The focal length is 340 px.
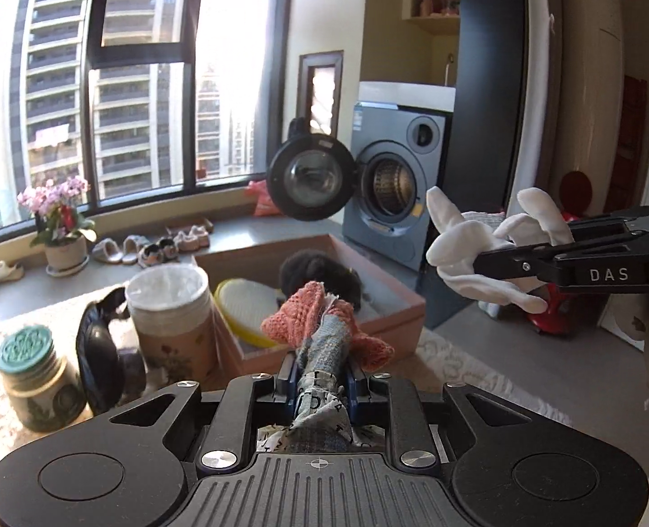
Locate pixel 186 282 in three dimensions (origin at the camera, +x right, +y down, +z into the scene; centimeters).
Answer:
(-11.8, 1.6, 27.1)

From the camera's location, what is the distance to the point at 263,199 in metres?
2.371

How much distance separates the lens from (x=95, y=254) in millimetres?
1614

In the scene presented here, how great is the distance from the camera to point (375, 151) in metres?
1.740

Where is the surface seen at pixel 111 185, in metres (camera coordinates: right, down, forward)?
(-1.382, -0.528, 1.853)

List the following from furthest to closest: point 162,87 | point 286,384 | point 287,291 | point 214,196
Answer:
point 214,196 > point 162,87 > point 287,291 > point 286,384

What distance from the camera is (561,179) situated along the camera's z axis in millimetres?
1166

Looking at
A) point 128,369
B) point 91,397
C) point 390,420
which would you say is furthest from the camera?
point 128,369

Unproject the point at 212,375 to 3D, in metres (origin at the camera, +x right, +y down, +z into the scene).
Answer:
(-0.105, 0.104, 0.291)

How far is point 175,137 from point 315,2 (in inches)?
53.32

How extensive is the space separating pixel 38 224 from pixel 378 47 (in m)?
2.213

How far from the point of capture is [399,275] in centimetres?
172.8

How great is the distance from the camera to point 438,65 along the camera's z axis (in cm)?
189.7

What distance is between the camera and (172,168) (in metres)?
2.105

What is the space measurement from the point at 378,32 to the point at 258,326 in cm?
204.4

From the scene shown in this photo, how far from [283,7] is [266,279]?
2.486 m

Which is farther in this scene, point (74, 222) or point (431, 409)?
point (74, 222)

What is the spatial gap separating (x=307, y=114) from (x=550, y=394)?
2176 millimetres

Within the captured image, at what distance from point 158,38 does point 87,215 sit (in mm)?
1221

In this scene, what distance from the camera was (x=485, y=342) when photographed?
3.951 ft

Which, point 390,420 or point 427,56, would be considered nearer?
point 390,420

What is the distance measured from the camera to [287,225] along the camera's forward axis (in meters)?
2.268

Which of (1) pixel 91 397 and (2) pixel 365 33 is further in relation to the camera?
(2) pixel 365 33
